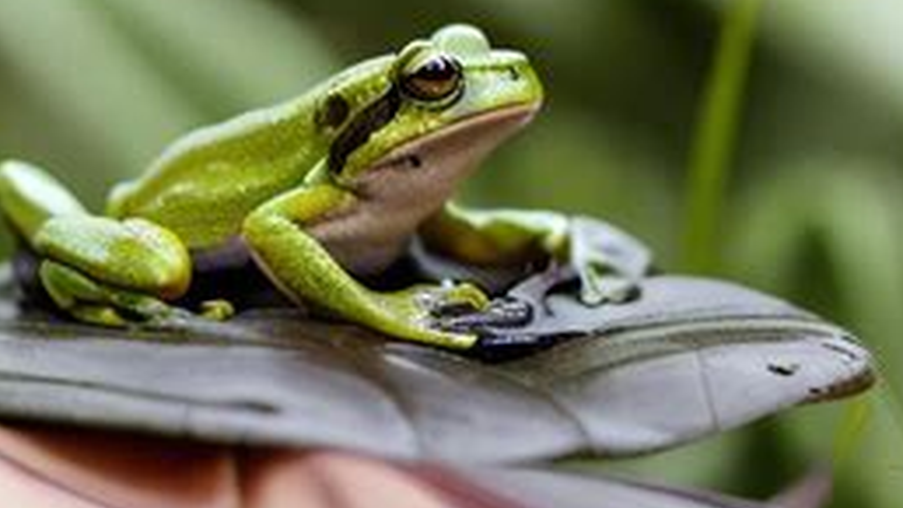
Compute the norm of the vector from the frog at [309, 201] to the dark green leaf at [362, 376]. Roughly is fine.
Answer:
about 5 cm
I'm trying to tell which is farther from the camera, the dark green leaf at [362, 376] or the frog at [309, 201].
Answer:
the frog
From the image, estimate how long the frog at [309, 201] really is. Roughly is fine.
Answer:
about 4 cm
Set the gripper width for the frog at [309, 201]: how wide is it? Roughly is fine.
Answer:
about 2 cm
